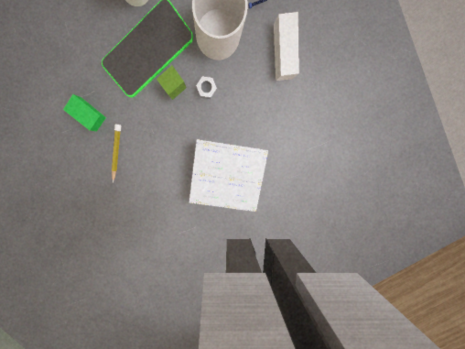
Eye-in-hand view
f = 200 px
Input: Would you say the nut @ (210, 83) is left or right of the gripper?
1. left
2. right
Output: 1. left
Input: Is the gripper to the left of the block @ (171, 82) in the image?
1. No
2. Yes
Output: 1. No
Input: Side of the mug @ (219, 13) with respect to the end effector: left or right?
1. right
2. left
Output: 2. left
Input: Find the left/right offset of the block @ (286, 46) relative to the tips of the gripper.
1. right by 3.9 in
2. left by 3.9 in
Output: 1. right by 3.9 in
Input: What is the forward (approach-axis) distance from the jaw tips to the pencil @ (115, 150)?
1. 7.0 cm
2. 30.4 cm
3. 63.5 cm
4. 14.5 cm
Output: 2. 30.4 cm
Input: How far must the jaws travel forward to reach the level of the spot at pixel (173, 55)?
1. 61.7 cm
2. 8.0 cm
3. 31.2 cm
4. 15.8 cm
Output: 3. 31.2 cm
